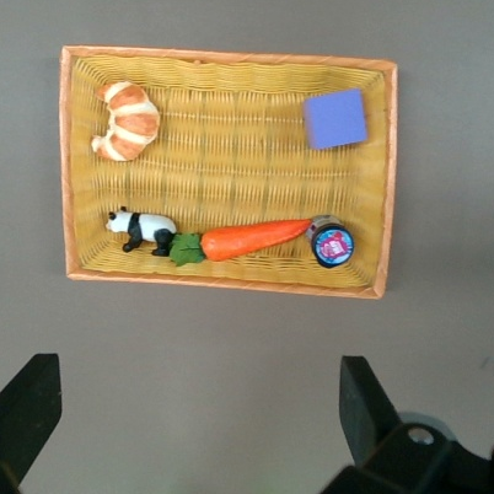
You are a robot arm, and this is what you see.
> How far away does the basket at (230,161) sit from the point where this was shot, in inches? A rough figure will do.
Approx. 25 inches.
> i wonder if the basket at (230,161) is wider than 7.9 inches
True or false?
True.
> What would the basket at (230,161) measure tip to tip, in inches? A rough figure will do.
Approx. 16 inches.
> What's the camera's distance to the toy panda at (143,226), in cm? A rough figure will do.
Approx. 61 centimetres.
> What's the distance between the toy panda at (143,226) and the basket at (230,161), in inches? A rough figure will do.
Approx. 6 inches.
